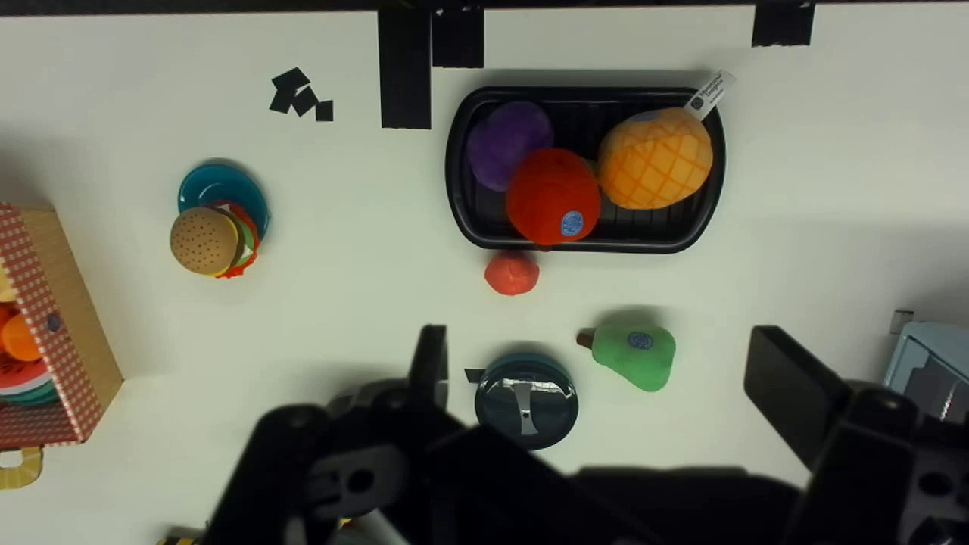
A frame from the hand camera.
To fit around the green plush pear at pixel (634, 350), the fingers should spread 5.5 centimetres.
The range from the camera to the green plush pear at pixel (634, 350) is 54.4 centimetres.
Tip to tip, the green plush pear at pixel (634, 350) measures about 7.8 centimetres.
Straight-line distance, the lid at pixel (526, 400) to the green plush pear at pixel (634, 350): 13.0 centimetres.
